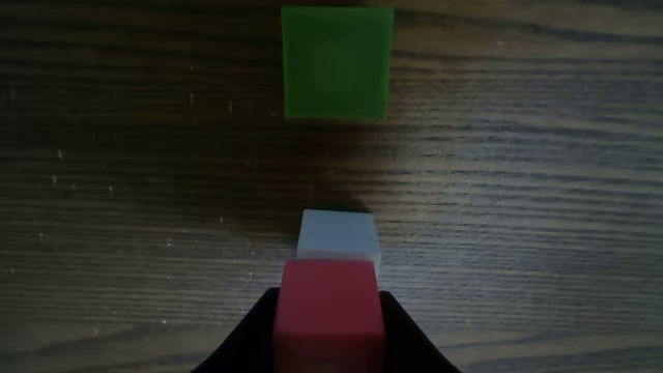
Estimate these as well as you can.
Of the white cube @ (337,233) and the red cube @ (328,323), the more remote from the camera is the white cube.
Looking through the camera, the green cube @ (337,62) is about 83 mm away.
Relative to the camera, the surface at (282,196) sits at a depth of 122 mm.
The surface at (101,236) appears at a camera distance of 130 mm.
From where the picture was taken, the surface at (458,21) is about 100 mm away.
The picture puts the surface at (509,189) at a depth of 120 mm.
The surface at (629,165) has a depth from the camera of 116 mm.
